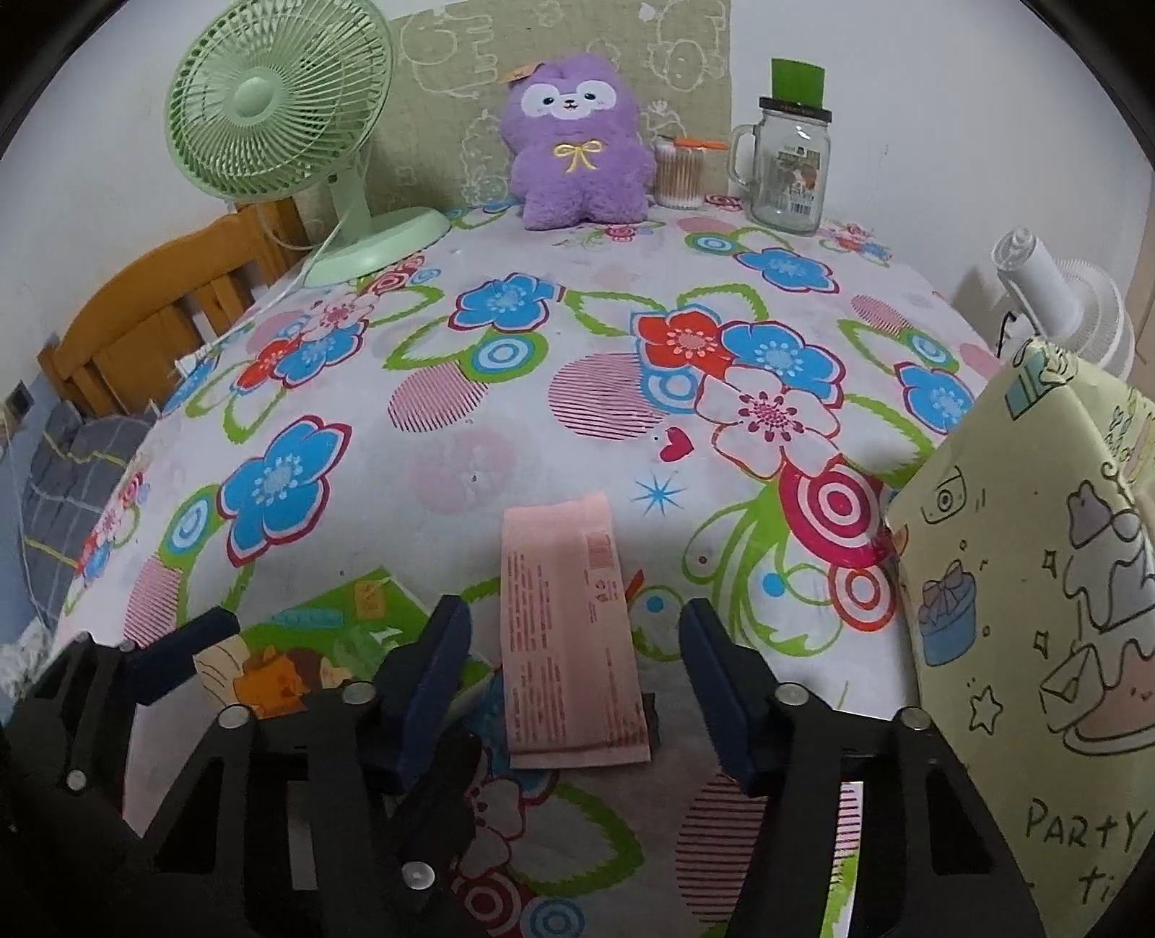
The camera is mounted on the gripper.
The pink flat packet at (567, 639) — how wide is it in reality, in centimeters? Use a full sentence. Measured across, the pink flat packet at (567, 639) comes to 3.9 centimeters.
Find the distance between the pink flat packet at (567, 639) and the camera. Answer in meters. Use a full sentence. The pink flat packet at (567, 639) is at a depth of 0.126 meters.
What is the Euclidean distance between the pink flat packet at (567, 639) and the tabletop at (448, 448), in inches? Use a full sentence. The vector from the pink flat packet at (567, 639) to the tabletop at (448, 448) has a length of 4.1 inches.
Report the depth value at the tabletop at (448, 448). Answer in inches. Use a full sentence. Relative to the camera, the tabletop at (448, 448) sits at a depth of 7.5 inches.
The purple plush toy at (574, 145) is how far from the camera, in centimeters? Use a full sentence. In this image, the depth of the purple plush toy at (574, 145) is roughly 30.6 centimeters.
